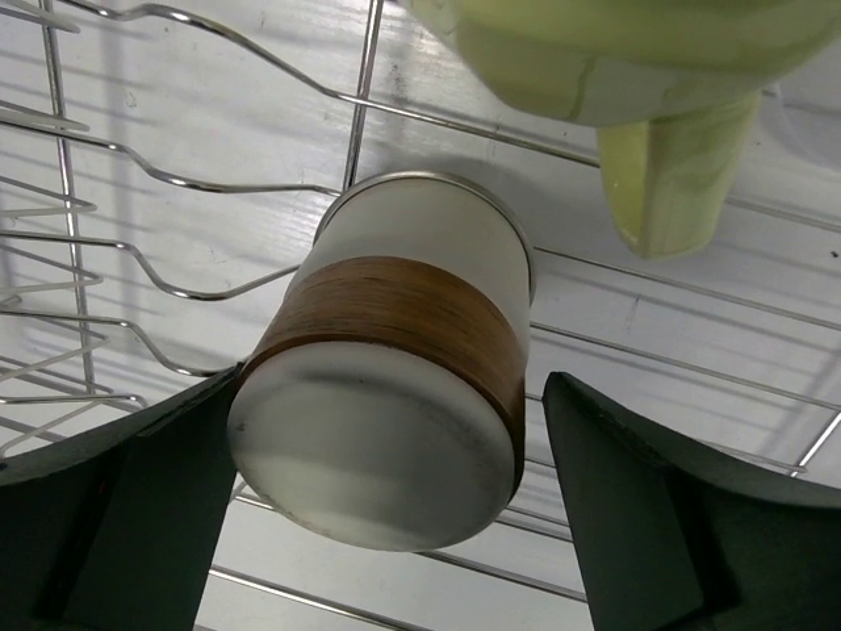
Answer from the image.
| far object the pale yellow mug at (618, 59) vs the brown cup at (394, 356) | brown cup |
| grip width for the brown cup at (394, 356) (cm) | 5.9 |
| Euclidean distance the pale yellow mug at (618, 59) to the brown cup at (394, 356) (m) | 0.060 |
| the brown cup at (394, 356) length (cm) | 10.4 |
